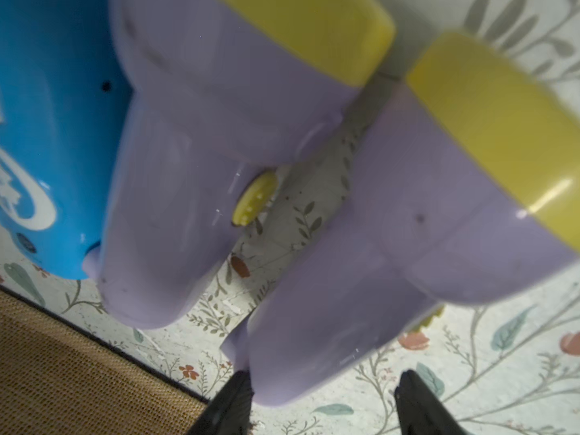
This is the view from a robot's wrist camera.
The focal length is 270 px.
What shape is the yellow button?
a small oval
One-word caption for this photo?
Flashlights
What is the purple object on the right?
a flashlight
How far is the spot at (45,140) laterally from where the fingertips are?
7.3 centimetres to the left
Project the fingertip-to-spot at (45,140) vector onto the approach axis: how long is it?
0.8 centimetres
